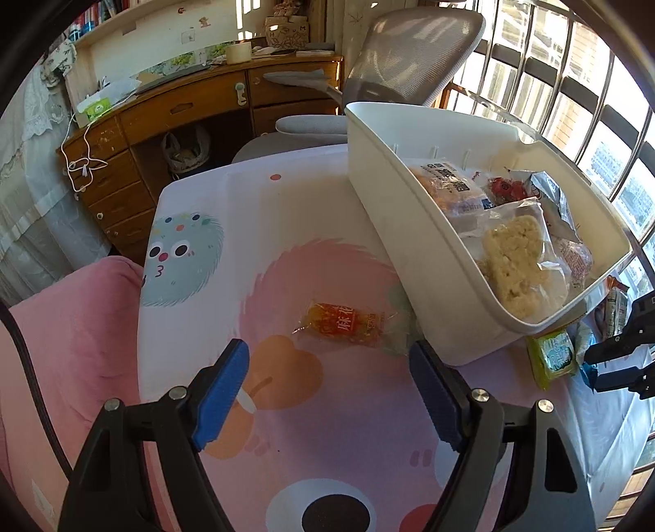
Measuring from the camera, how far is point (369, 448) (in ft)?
0.417

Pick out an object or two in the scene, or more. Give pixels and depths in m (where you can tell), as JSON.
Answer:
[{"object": "white bin", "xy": [414, 262], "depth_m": 0.156}, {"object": "printed wrapper", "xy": [448, 184], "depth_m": 0.197}, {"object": "cartoon-print cloth", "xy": [286, 228], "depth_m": 0.226}, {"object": "wooden desk", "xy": [172, 119], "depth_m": 0.639}, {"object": "silver foil pack", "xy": [552, 201]}, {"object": "orange-wrapped candy", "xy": [342, 325], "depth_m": 0.156}]

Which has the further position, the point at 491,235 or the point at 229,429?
the point at 491,235

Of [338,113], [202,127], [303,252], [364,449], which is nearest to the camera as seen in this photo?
[364,449]

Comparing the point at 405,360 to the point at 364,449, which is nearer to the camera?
the point at 364,449

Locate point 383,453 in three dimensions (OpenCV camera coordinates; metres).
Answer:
(0.035, 0.108, 0.125)

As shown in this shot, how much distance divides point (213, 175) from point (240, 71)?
65.3 centimetres

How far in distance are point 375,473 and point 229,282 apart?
0.573ft

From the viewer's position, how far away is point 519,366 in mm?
150

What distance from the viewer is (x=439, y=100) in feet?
2.017

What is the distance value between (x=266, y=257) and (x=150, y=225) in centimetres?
108.7

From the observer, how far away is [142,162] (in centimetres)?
74.7

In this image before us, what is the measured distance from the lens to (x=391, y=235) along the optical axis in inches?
7.31

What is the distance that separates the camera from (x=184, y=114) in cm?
64.6

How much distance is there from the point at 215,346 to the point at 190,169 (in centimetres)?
125.0

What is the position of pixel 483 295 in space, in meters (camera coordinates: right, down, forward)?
(0.065, 0.007, 0.089)

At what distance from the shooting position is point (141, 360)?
152 mm

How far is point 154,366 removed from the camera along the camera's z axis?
150 mm
